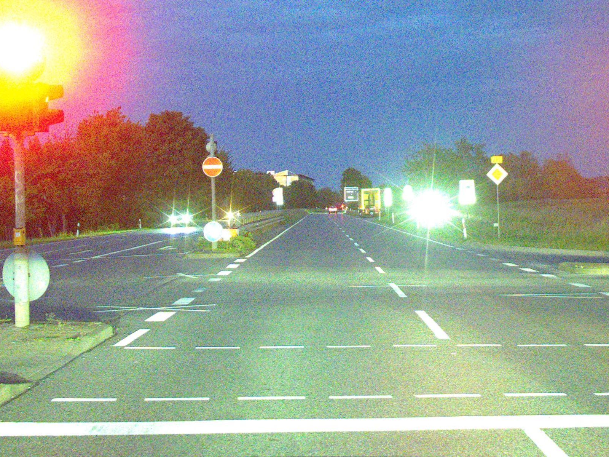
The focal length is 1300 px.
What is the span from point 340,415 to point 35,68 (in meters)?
6.74

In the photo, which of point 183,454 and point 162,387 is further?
point 162,387

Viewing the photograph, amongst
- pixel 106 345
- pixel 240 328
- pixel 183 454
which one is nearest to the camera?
pixel 183 454

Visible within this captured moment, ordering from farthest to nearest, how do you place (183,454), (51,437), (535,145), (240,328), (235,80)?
(535,145) → (235,80) → (240,328) → (51,437) → (183,454)

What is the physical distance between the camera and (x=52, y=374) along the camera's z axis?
11.7 m

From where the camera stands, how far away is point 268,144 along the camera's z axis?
3918 cm

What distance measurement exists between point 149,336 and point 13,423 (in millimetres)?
5961

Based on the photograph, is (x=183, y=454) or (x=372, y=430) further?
(x=372, y=430)

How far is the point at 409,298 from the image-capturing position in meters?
21.2

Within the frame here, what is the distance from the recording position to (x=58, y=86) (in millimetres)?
14664

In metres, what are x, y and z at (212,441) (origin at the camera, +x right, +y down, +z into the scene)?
(-0.59, 1.35, 8.34)

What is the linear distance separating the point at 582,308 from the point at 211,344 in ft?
23.9

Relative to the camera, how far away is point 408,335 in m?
15.2

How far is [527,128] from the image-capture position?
49.6m

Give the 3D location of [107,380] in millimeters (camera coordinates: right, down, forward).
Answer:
(-1715, 1312, 11379)

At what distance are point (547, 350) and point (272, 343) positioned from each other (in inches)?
117

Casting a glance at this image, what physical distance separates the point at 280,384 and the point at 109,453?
10.5 ft

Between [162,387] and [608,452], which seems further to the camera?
[162,387]

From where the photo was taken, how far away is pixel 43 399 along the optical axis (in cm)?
1021

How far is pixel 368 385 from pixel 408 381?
447 mm

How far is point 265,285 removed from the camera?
25.2 m

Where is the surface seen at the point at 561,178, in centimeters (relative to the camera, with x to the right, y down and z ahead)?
(973, -188, 4933)

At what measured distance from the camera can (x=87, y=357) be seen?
43.0 ft
